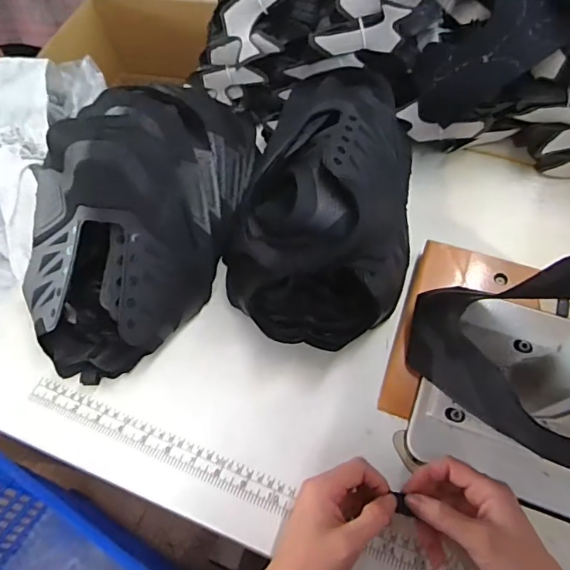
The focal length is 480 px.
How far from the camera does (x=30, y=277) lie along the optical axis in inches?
19.63

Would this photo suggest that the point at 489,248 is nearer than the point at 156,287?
No

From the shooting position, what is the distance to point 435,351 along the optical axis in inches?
17.54

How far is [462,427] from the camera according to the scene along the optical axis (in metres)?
0.433

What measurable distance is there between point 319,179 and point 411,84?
252 mm

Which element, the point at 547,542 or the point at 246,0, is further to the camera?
the point at 246,0

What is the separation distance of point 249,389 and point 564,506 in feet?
0.959

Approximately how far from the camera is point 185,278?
480mm

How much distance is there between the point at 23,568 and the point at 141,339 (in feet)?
3.138

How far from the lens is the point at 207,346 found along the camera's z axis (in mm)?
505

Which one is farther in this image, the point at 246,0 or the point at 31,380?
the point at 246,0

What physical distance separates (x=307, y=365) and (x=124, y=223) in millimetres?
226

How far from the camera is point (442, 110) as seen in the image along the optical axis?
577 millimetres

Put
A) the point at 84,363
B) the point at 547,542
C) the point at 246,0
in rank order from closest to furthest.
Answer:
the point at 547,542
the point at 84,363
the point at 246,0

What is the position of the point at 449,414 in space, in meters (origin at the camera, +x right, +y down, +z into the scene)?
(0.150, 0.118, 0.437)

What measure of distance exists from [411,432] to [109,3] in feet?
4.736

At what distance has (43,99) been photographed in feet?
2.907

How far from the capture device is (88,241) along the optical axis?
0.467 metres

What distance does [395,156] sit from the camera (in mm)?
477

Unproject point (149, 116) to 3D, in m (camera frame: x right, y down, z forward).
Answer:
(-0.135, -0.167, 0.476)

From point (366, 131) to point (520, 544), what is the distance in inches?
14.18

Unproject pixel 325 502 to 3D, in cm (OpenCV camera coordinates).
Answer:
(3.0, 16.0, 35.5)

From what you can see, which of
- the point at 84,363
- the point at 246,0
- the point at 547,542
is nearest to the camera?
the point at 547,542
